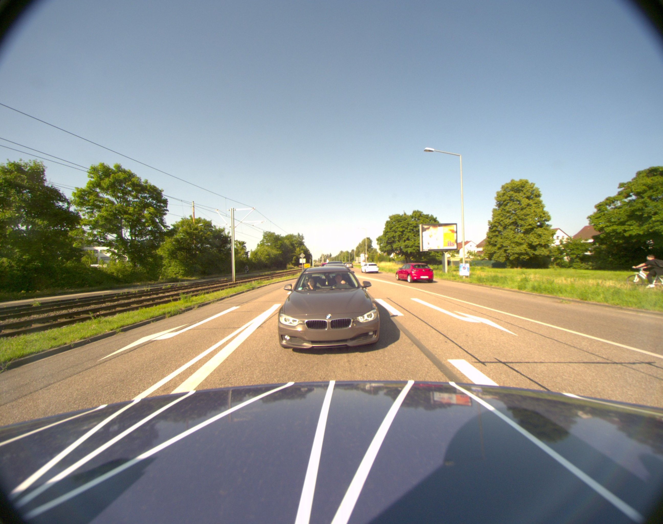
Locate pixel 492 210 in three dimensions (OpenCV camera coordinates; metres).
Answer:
(29.08, -9.80, 42.40)

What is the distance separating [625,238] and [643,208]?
7040mm

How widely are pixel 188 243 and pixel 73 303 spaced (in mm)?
19267

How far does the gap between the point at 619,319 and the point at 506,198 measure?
3987 centimetres

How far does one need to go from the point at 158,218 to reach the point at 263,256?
36238mm

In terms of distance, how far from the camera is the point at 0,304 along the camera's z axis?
13.7 meters

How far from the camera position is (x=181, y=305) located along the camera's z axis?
971 cm

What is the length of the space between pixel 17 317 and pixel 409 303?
52.0ft

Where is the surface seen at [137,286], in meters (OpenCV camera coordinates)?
(-18.83, 2.14, 22.45)

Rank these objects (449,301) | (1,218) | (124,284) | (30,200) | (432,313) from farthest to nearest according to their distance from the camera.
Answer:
(124,284), (30,200), (1,218), (449,301), (432,313)

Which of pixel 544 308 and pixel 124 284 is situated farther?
pixel 124 284

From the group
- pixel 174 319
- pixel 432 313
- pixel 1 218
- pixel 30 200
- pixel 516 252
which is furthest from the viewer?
pixel 516 252

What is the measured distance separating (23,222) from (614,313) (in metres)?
30.6

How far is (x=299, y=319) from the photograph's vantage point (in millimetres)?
3805

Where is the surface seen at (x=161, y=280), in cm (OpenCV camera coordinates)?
(-1859, 167, 2525)

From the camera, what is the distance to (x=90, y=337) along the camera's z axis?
5.75 m

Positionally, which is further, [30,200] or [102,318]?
[30,200]

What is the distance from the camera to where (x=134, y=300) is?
1331 cm

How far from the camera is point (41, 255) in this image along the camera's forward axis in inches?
641

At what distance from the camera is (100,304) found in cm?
1153

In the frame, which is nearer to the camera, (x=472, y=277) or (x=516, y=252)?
(x=472, y=277)

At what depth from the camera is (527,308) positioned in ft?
26.7

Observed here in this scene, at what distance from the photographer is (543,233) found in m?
35.8
